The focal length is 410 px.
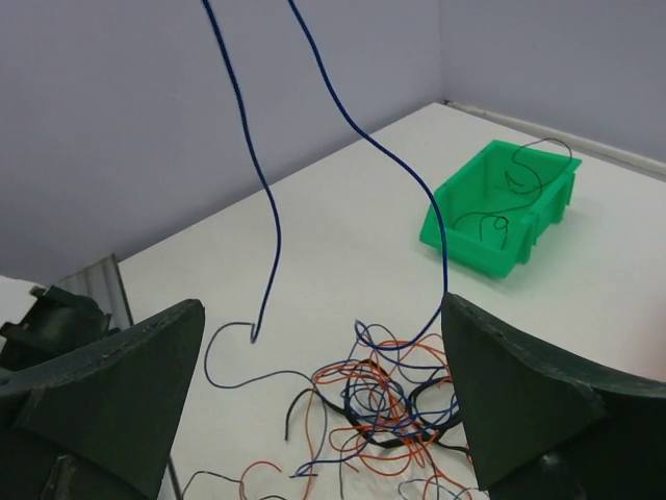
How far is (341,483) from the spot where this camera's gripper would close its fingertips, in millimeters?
280

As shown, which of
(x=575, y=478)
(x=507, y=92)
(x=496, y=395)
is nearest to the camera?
(x=575, y=478)

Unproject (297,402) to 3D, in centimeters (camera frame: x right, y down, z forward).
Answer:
(-4.0, 15.6, 42.8)

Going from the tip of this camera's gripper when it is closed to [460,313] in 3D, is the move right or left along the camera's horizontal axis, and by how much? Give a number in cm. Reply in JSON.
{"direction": "right", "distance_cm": 4.5}

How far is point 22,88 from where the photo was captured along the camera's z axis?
1.742 feet

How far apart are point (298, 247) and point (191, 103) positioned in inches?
11.32

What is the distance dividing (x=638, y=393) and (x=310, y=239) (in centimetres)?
57.0

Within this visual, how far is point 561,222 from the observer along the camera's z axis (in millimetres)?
536

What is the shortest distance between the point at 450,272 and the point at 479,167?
0.499 ft

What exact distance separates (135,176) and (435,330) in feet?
1.714

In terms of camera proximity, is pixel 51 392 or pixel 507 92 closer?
pixel 51 392

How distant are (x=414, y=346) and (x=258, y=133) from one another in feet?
1.568

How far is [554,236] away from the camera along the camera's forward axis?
52.1 centimetres

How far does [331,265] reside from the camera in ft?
1.874

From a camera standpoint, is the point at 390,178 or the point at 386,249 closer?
the point at 386,249

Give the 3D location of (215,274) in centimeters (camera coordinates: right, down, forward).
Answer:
(-17.6, 3.2, 60.9)

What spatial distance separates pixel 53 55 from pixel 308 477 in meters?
0.596

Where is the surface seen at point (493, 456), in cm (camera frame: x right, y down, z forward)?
(4.0, 5.1, 10.1)

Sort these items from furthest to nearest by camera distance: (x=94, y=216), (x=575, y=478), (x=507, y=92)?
(x=507, y=92) → (x=94, y=216) → (x=575, y=478)

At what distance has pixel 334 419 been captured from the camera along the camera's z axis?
40.6 cm

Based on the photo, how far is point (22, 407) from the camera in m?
0.064

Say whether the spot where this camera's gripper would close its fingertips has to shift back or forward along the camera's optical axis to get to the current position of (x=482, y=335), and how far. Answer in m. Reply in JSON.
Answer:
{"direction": "back", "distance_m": 0.041}

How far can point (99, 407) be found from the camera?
84 mm

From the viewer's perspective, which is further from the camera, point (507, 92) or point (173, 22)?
point (507, 92)

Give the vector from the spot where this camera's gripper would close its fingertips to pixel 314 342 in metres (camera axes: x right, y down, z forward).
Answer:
(-0.018, 0.085, 0.331)

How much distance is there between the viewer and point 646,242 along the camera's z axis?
48.2cm

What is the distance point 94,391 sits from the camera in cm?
8.2
